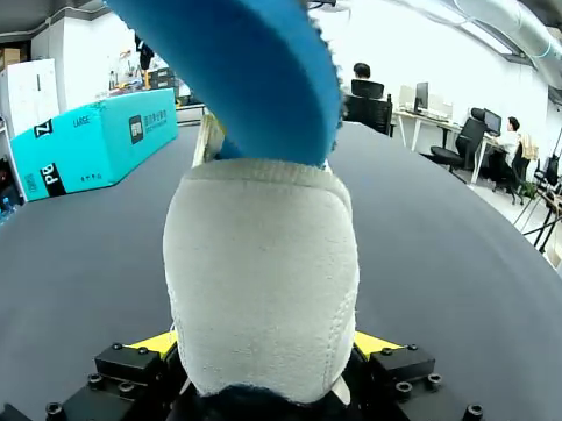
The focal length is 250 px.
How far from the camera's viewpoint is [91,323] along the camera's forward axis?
0.422ft

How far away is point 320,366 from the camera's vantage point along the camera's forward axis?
5.9 cm

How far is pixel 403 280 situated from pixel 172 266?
0.615ft

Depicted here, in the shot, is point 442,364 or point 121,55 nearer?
point 442,364

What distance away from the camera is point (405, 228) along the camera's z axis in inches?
10.11

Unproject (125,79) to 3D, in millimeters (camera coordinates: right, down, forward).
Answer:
(-2086, -1897, 2546)

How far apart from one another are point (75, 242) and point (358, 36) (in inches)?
138.64

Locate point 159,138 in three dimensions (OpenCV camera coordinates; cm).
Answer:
(-30.3, -19.0, 55.5)

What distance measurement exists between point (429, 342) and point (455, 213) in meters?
0.25

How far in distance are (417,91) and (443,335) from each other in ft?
11.55

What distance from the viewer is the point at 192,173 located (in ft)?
0.20

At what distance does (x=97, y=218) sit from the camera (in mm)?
264

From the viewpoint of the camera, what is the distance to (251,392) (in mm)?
57

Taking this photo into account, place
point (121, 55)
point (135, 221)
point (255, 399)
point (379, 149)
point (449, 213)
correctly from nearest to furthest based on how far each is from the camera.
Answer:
point (255, 399), point (135, 221), point (449, 213), point (379, 149), point (121, 55)

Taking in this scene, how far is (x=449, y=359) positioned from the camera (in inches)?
4.48

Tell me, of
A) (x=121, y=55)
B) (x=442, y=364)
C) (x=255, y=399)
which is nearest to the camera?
(x=255, y=399)

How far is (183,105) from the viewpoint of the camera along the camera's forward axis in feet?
8.31

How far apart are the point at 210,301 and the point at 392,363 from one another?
0.06m

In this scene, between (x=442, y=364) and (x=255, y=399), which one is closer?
(x=255, y=399)

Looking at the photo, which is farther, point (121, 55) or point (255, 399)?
point (121, 55)

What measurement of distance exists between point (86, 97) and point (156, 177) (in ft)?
11.66

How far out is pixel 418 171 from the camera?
454 mm

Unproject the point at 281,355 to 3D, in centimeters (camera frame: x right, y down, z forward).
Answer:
(0.0, 3.8, 5.7)
